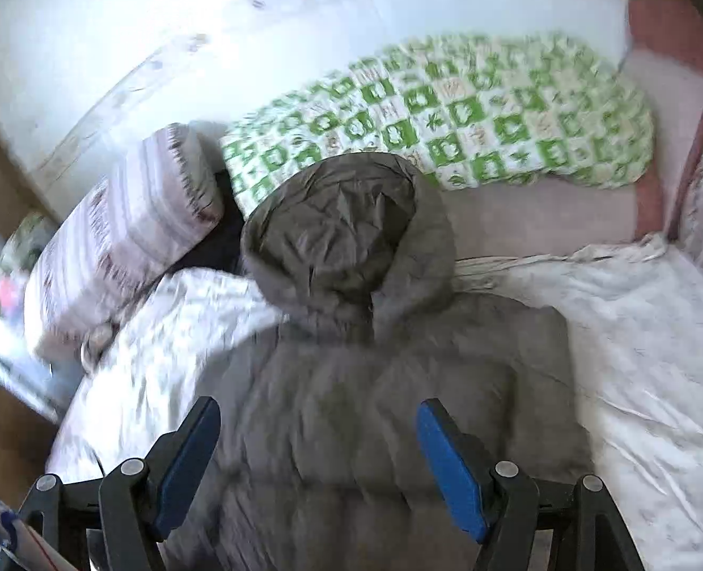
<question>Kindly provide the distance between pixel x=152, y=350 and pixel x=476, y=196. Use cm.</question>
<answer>roughly 66.6cm</answer>
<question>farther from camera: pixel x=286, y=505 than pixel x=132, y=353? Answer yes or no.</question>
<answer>no</answer>
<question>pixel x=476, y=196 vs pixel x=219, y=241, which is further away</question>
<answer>pixel x=219, y=241</answer>
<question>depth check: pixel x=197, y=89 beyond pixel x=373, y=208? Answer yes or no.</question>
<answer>yes</answer>
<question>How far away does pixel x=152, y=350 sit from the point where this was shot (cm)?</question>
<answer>roughly 57.6cm</answer>
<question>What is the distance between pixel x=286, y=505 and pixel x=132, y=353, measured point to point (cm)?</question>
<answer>roughly 51.1cm</answer>
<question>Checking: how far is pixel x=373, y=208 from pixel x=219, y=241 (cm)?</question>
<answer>roughly 40.7cm</answer>
